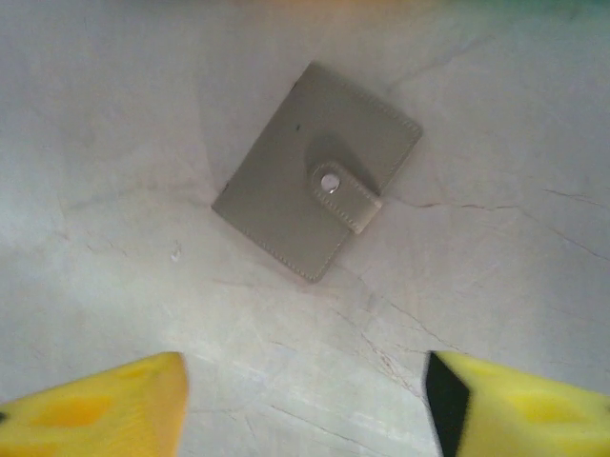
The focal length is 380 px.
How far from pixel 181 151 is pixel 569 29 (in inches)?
9.16

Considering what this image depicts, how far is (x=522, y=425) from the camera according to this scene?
0.06 metres

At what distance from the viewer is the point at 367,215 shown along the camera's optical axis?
0.20 metres

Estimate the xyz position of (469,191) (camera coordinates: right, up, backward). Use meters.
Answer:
(0.093, 0.021, -0.206)

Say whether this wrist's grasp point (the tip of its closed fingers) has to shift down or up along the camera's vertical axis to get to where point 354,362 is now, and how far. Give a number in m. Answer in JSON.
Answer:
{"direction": "down", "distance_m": 0.042}

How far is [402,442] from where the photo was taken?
209mm

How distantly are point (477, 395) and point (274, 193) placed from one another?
0.16 metres

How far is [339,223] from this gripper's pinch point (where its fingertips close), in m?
0.12

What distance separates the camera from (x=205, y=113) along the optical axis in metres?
0.24

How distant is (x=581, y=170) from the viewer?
0.636ft

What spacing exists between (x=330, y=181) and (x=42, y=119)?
22.4 cm

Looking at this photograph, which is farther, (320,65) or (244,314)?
(244,314)

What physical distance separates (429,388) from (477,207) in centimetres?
14.0

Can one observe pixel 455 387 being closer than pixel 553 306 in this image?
Yes

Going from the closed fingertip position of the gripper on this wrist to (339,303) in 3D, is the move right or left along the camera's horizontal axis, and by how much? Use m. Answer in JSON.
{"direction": "right", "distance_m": 0.022}

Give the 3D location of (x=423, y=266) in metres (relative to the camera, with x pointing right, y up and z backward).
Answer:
(0.069, -0.020, -0.210)

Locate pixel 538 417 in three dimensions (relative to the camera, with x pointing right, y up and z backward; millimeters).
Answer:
(46, -36, -71)

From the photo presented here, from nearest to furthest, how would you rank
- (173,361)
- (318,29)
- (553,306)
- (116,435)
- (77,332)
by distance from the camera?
(116,435) → (173,361) → (553,306) → (318,29) → (77,332)

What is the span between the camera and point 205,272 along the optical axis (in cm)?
23.9

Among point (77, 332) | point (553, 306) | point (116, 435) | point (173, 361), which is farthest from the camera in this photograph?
point (77, 332)

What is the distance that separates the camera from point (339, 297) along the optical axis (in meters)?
0.22

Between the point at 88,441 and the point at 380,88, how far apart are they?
0.21 meters

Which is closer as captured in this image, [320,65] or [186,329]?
[320,65]

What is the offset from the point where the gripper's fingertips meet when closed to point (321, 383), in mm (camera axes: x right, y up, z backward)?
(11, -56, -128)

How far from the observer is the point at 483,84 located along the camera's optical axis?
0.675ft

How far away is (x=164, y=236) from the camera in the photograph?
24.6 centimetres

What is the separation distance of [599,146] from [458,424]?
189 millimetres
